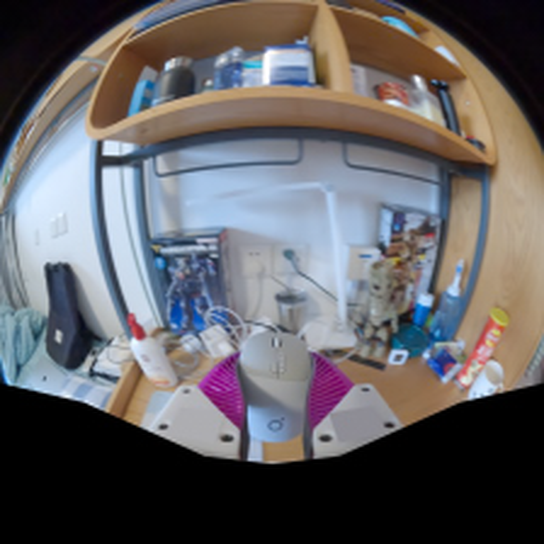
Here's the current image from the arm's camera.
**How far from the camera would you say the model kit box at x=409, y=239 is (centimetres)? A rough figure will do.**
47cm

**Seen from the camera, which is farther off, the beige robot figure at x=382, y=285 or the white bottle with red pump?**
The beige robot figure

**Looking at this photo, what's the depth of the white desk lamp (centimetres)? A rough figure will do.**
56cm

